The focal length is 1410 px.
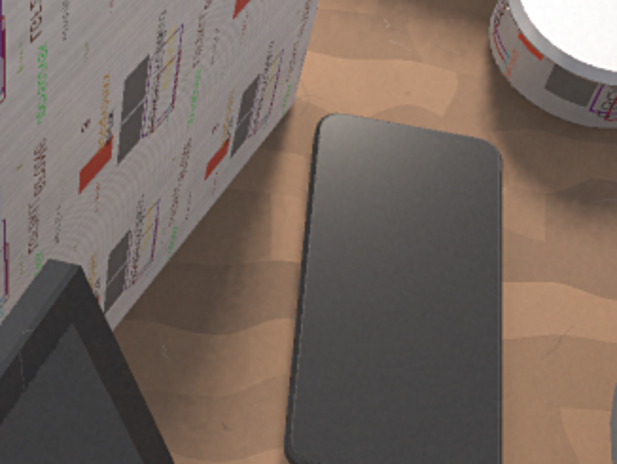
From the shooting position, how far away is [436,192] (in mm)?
544

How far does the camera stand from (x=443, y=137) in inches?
22.07

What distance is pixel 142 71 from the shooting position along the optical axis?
0.388m

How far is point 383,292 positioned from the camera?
51.3cm

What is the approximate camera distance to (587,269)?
0.545 meters

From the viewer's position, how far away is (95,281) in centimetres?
44.6
